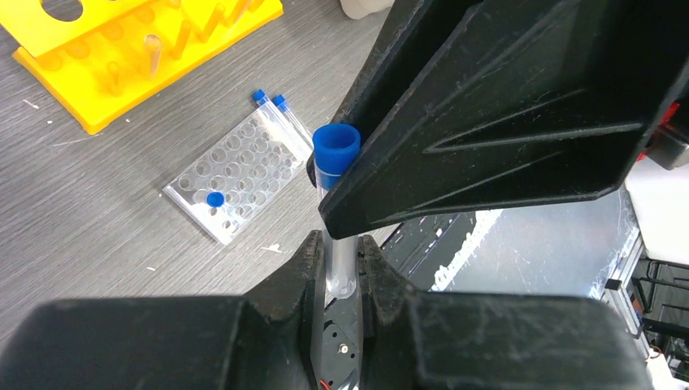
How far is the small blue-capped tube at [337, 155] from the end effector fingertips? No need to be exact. 3 inches
